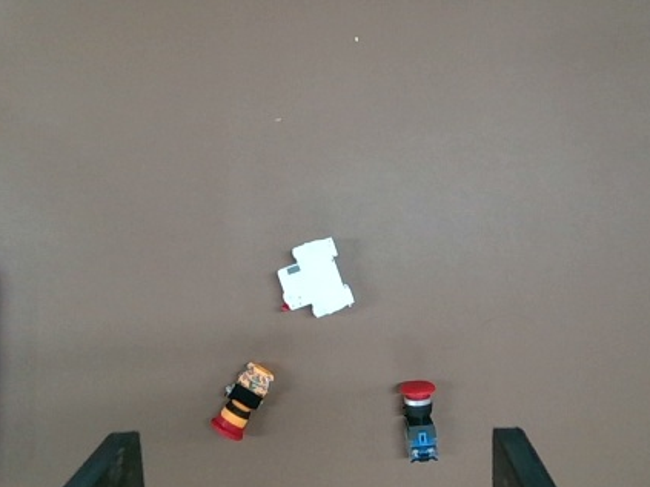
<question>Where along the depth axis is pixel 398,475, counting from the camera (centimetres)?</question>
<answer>As far as I can tell, pixel 398,475 is 65.5 centimeters from the camera.</answer>
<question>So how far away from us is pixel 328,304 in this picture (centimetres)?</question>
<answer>The camera depth at pixel 328,304 is 62.5 centimeters.</answer>
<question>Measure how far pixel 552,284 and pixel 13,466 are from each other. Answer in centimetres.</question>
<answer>The vector from pixel 552,284 to pixel 13,466 has a length of 62.2 centimeters.</answer>
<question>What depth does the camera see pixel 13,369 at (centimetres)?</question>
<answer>From the lens, pixel 13,369 is about 66.5 centimeters away.</answer>
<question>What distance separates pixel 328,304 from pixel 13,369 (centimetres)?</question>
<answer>The 3D distance between pixel 328,304 and pixel 13,369 comes to 35.2 centimeters.</answer>
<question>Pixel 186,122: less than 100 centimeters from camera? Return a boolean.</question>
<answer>true</answer>
